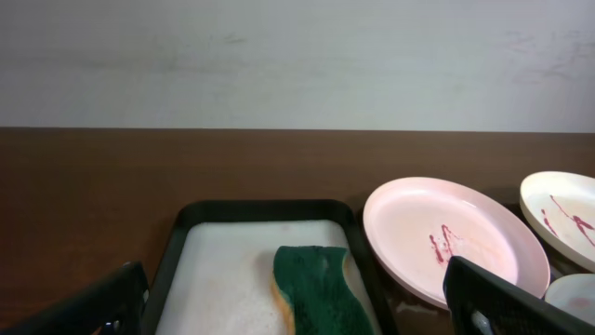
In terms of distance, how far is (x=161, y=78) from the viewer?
57.9cm

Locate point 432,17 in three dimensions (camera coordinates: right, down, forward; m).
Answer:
(0.257, -0.286, 0.567)

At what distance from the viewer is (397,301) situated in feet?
0.94

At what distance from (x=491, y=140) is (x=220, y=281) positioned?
0.64 m

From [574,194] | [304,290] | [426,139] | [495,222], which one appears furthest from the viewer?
[426,139]

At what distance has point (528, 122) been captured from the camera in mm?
696

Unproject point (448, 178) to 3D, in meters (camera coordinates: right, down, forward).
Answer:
(0.252, 0.017, 0.501)

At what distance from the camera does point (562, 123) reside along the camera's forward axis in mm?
703

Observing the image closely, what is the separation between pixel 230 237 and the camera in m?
0.33

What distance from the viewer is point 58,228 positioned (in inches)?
13.92

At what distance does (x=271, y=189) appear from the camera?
1.468 ft

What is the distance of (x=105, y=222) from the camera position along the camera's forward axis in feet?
1.20

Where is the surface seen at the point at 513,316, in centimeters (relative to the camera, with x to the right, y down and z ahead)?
(4.8, 3.3, 6.6)

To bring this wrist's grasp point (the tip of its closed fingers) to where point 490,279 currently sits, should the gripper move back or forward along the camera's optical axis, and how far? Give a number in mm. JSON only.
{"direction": "back", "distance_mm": 20}

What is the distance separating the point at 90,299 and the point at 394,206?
361mm

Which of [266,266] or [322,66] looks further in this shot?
[322,66]

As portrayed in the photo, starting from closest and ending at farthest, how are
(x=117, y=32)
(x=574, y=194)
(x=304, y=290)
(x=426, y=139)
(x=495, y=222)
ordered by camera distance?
1. (x=304, y=290)
2. (x=495, y=222)
3. (x=574, y=194)
4. (x=117, y=32)
5. (x=426, y=139)

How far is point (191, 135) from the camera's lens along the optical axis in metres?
0.60

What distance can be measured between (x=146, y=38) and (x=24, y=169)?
0.29 metres

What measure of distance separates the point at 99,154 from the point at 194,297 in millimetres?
381

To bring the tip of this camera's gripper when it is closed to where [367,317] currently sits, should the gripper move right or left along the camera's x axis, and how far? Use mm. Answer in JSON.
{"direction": "right", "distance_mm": 58}

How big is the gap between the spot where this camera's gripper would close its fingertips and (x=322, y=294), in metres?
0.17

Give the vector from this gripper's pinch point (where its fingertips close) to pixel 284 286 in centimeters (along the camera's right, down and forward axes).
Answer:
(-1.0, 6.7, 16.2)

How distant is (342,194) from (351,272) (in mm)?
162

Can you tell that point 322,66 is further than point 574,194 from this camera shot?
Yes

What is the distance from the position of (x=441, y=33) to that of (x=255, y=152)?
1.403 feet
